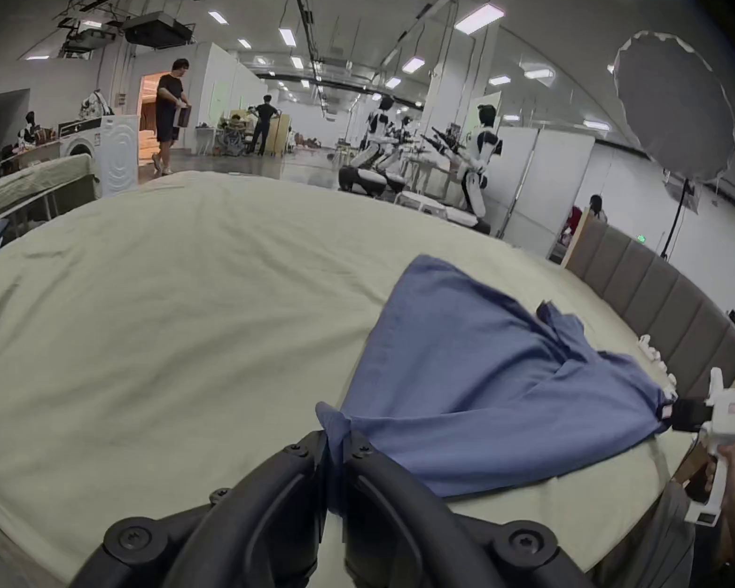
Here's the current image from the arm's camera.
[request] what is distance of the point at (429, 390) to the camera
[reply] 21.1 centimeters
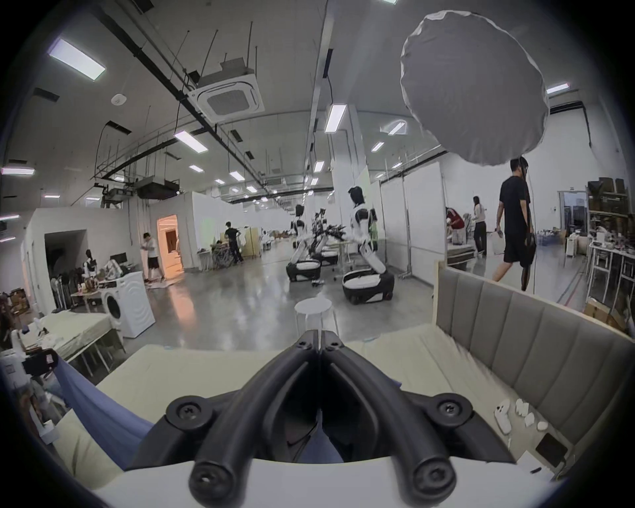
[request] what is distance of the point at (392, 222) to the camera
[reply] 364.6 centimeters
